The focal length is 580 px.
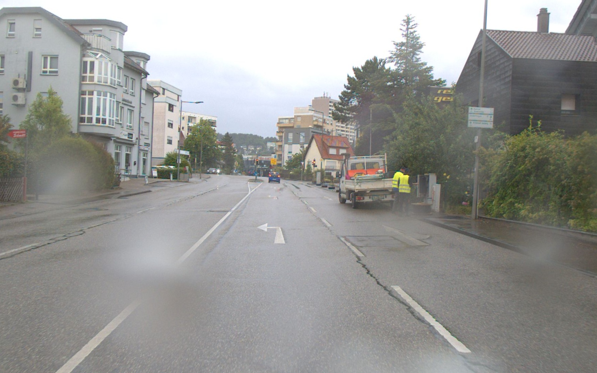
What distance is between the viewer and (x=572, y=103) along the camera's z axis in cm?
2879

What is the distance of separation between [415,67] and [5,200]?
99.7ft

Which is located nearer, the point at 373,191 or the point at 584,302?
the point at 584,302

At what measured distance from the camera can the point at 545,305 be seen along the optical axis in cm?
699

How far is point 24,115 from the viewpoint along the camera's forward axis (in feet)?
145

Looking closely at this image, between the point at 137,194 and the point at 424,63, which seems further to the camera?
the point at 424,63

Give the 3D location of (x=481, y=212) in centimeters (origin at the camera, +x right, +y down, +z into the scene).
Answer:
(611, 83, 1929)

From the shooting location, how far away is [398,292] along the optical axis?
763 cm

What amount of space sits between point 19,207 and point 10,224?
6025 millimetres

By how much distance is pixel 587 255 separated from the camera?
36.3 feet

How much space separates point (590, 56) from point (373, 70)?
30635 mm

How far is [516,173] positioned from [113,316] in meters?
13.2

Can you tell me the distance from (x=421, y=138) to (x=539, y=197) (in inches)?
408

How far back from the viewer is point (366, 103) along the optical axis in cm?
4797

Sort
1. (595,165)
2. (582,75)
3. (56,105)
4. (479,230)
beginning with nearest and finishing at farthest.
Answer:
(595,165) < (479,230) < (582,75) < (56,105)

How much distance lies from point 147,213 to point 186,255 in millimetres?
10001

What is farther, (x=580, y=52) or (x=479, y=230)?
(x=580, y=52)

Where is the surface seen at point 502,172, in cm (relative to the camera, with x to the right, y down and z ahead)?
(608, -40, 1723)

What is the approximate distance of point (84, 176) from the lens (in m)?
30.5

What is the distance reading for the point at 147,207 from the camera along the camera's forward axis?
2314cm

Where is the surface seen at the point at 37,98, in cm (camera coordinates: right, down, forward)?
(-2012, -643, 4396)

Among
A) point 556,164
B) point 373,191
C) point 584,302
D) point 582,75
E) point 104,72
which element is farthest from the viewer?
point 104,72

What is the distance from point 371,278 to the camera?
8.65 meters
